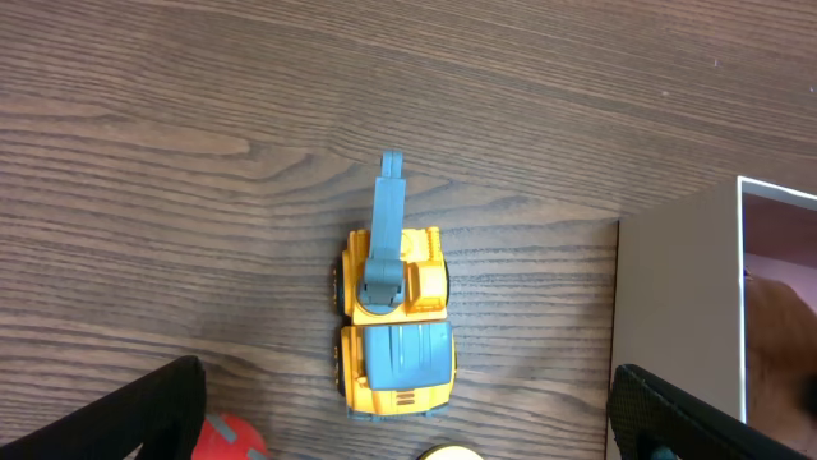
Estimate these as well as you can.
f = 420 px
Laterally, the truck @ column 388, row 307 lies away from the gripper tips by 1.0 cm to the left.
From the viewpoint of this photo, the truck @ column 388, row 307 is 19.7 cm away.
